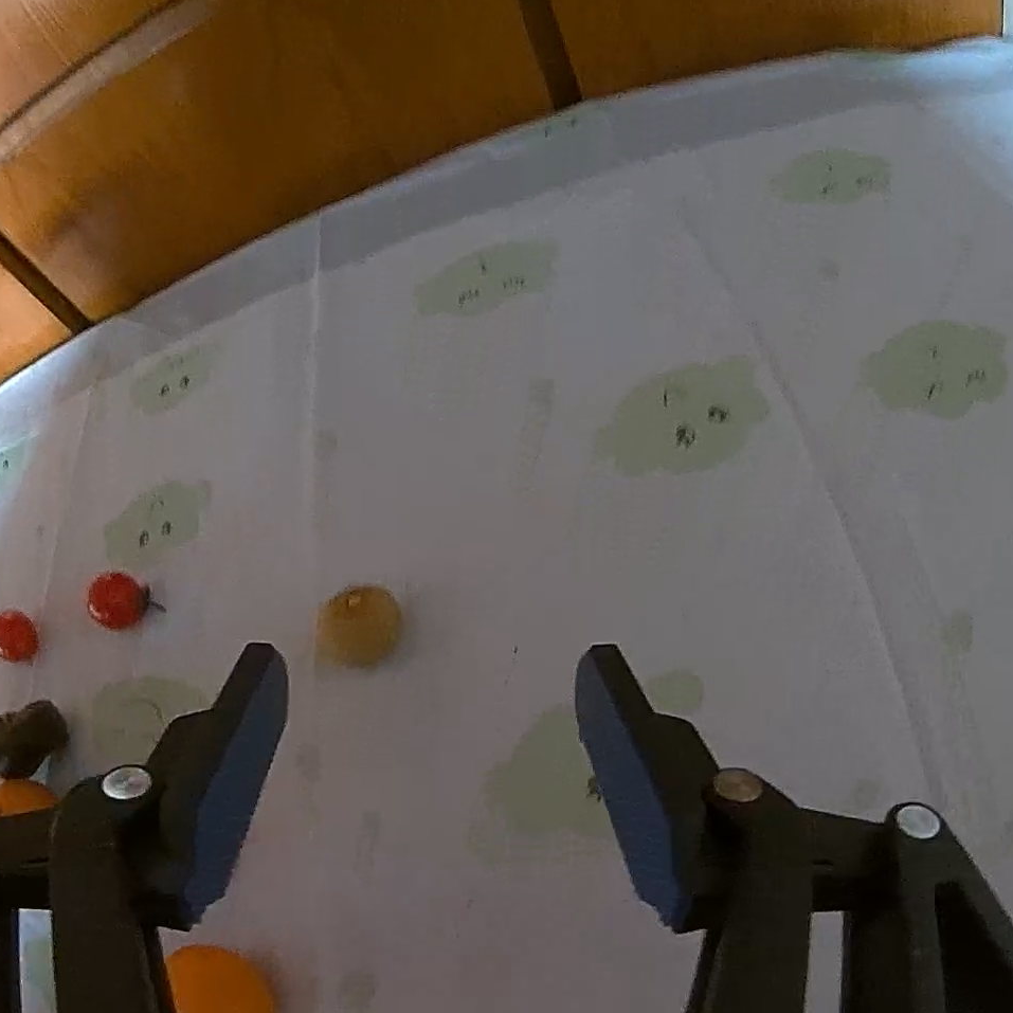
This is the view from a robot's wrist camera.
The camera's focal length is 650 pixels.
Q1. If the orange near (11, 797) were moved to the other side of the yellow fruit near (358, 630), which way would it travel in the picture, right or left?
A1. Right

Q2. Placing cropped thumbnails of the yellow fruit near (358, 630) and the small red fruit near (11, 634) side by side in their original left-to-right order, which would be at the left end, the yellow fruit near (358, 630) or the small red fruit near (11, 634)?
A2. The small red fruit

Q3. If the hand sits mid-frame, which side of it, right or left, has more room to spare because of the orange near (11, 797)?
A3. Right

